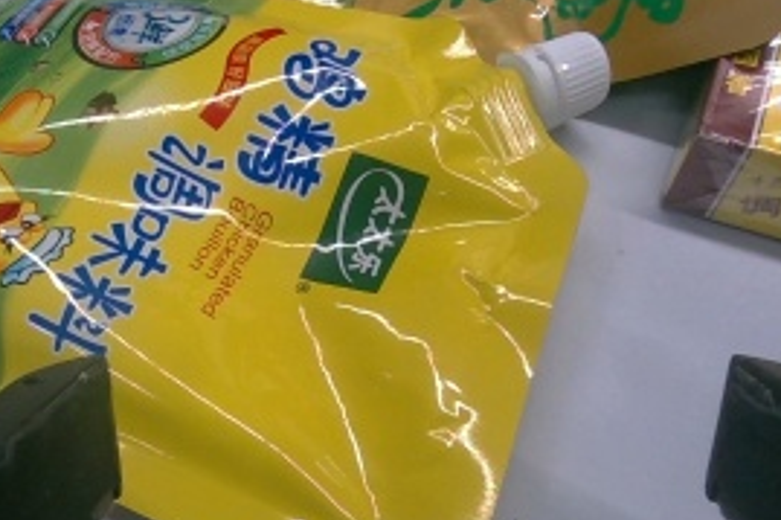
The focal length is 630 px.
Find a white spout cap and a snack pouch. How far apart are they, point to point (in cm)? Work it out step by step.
White spout cap: at (558, 65), depth ≈ 15.6 cm
Snack pouch: at (236, 190), depth ≈ 14.8 cm
Gap across the image ≈ 8.5 cm
Depth gap = 15.6 - 14.8 = 0.8 cm
Straight-line distance = sqrt(gap across the image^2 + depth gap^2) = sqrt(8.5^2 + 0.8^2) = 8.5 cm
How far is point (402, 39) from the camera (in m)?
0.169
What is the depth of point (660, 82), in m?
0.179
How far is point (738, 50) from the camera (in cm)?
15.0
